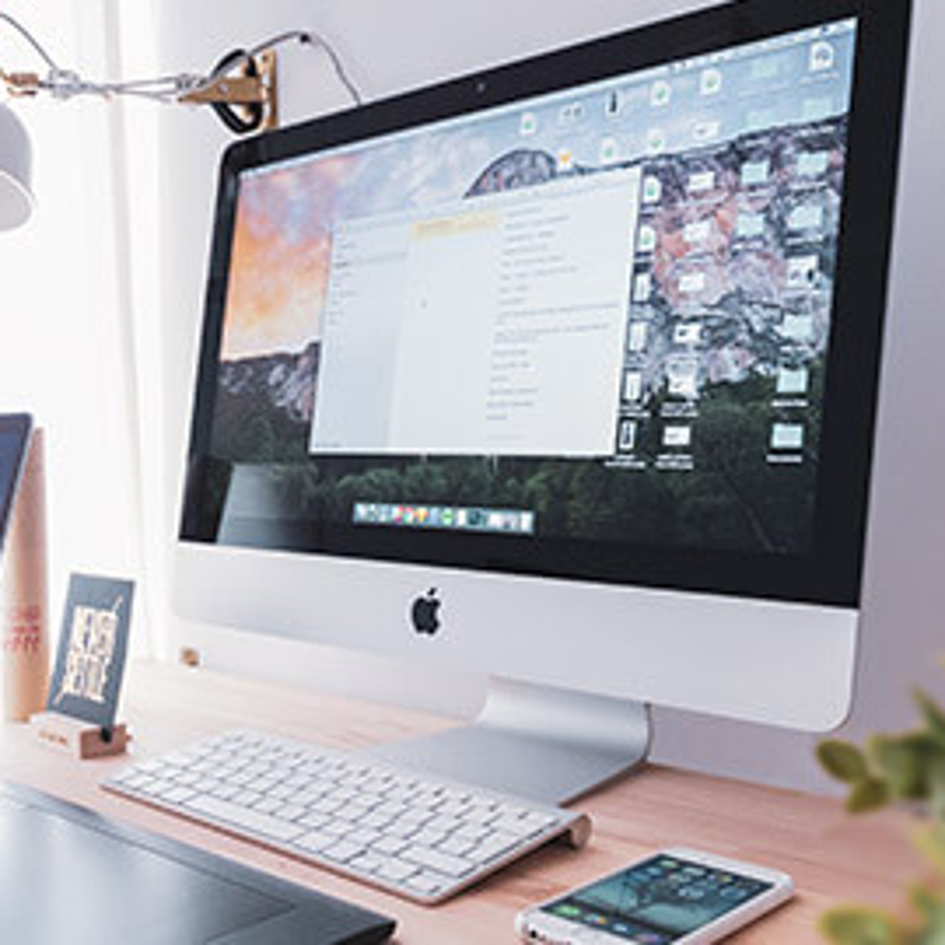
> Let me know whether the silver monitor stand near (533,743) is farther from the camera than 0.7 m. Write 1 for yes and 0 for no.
1
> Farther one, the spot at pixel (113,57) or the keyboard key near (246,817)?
the spot at pixel (113,57)
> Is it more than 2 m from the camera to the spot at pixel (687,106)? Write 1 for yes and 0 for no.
0
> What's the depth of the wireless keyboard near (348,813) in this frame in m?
roughly 0.811 m
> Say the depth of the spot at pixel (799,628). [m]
roughly 0.777 m
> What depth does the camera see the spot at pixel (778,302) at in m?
roughly 0.800 m
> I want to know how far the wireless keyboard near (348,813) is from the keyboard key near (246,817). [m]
roughly 0.059 m
